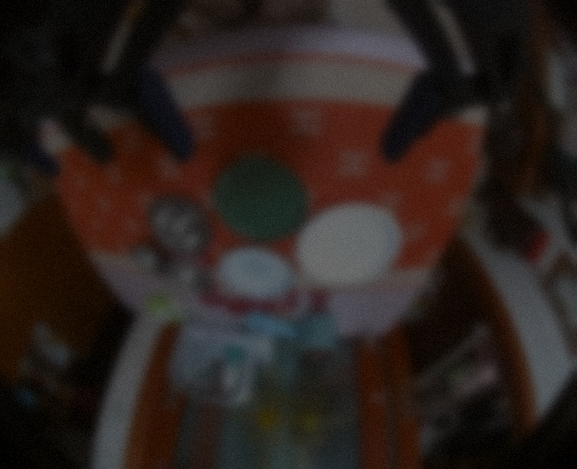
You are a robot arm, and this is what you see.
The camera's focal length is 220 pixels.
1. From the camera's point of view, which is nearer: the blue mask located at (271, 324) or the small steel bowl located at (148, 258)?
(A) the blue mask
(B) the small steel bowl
(B)
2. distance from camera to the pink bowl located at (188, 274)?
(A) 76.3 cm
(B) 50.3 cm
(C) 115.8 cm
(B)
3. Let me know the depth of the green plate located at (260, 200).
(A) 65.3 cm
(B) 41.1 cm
(B)
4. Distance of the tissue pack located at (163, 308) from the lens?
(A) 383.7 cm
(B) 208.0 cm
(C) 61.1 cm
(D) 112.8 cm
(C)
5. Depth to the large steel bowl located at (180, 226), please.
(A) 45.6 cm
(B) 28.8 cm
(A)
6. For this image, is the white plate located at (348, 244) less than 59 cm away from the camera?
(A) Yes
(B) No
(A)
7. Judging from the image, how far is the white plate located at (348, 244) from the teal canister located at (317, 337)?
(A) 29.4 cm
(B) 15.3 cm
(A)
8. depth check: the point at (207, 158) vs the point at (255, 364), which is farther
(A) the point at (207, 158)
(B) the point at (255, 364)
(B)
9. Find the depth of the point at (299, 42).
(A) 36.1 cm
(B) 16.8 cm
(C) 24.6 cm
(C)
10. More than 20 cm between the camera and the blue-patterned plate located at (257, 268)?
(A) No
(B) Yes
(B)
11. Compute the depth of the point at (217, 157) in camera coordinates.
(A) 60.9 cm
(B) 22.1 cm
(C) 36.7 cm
(C)
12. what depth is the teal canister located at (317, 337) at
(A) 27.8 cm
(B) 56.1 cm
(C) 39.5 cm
(B)
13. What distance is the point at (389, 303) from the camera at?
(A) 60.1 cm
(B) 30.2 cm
(A)
